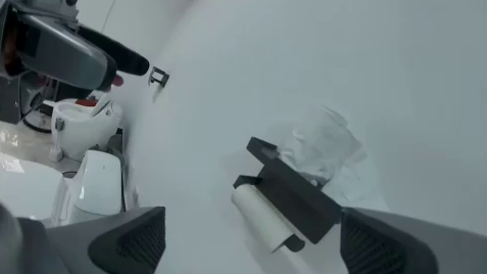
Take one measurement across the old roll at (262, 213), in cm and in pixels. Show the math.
Physical span ≈ 4.3 cm
Endpoints: (249, 225), (273, 205)
Span in pixels = √((273 − 249)² + (225 − 205)²) = 31 px
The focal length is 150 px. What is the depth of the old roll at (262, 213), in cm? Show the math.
Distance from the camera = focal length × physical span / span in pixels = 150 × 4.3 / 31 = 20.8 cm
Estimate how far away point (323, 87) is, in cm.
27.7
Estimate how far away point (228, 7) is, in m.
0.681
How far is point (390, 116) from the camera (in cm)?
19.2
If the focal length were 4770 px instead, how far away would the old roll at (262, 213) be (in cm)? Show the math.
Distance from the camera = focal length × physical span / span in pixels = 4770 × 4.3 / 31 = 661.6 cm
